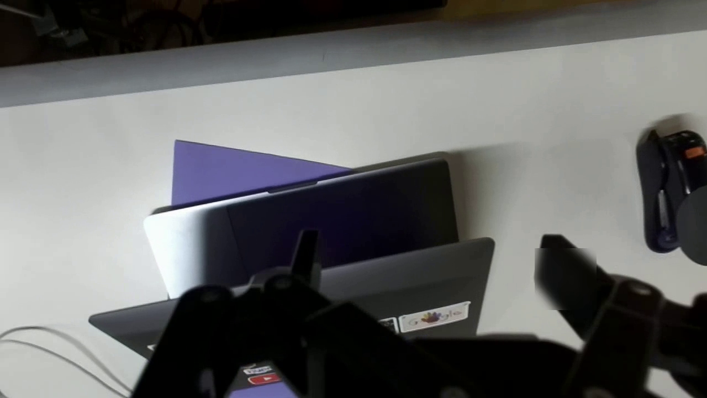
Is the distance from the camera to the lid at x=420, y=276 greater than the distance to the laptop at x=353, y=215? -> No.
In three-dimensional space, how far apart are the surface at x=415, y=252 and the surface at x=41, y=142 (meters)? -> Around 0.36 m, point to point.
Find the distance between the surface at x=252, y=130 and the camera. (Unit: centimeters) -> That's 38 cm.
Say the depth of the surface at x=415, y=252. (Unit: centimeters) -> 31 cm or so.
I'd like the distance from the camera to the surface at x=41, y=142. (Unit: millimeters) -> Approximately 381 mm.
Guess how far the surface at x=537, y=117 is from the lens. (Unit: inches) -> About 15 in from the camera.
